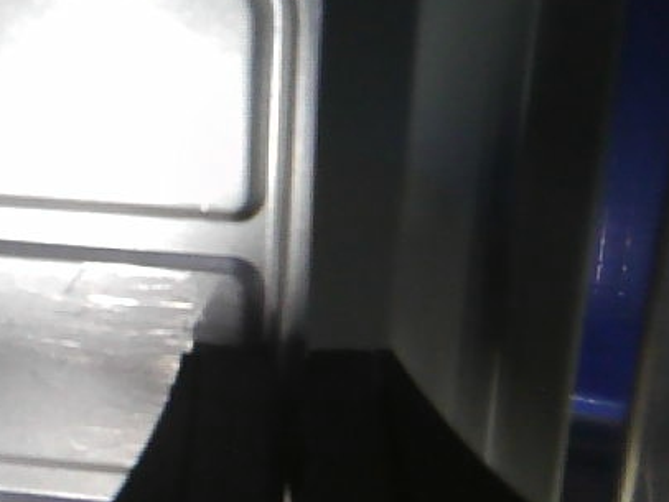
**Question:** Is the spot at (x=447, y=46) more in the foreground than the spot at (x=165, y=486)?
A. Yes B. No
**Answer:** B

**Question:** Estimate the true distance between the spot at (x=628, y=2) and the spot at (x=582, y=91).
A. 1.4cm B. 3.1cm
**Answer:** A

**Question:** Give me the depth of the spot at (x=551, y=246).
A. 7.0cm B. 13.6cm
**Answer:** B

**Question:** How far from the camera would you say the spot at (x=628, y=2) is?
A. 18.9cm B. 12.2cm
**Answer:** B

**Question:** Tell me how far into the scene the spot at (x=223, y=91) sits, measured from the camera.
A. 18.7cm B. 7.4cm C. 11.8cm D. 4.7cm
**Answer:** C

**Question:** Distance from camera to the spot at (x=102, y=280): does it exceed 8cm?
A. Yes B. No
**Answer:** A

**Question:** What's the depth of the spot at (x=582, y=91) in this frame?
A. 12.8cm B. 6.0cm C. 2.8cm D. 27.6cm
**Answer:** A

